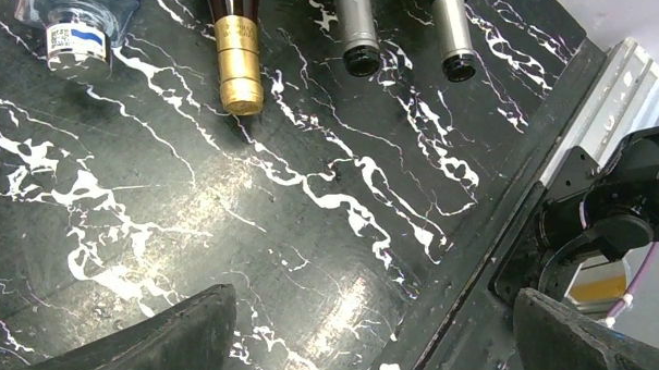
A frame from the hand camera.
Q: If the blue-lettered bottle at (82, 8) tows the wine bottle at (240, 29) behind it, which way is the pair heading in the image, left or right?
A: left
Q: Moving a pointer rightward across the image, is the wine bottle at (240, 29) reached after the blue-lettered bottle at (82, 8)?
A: yes
